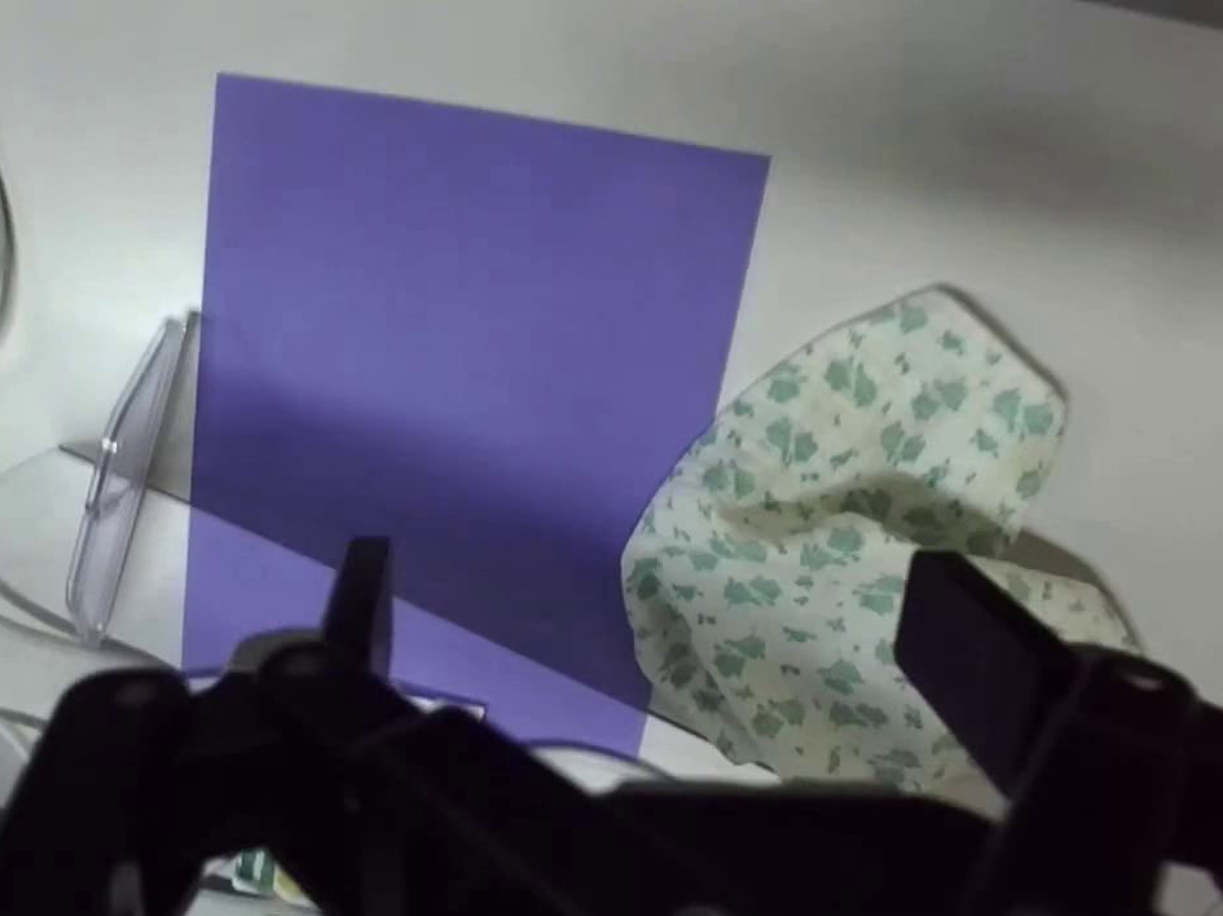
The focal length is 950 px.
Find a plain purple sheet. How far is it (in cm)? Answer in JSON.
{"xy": [476, 263], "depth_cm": 44.8}
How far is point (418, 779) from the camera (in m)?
0.09
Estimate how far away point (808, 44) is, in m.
0.41
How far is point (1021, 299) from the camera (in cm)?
42.1
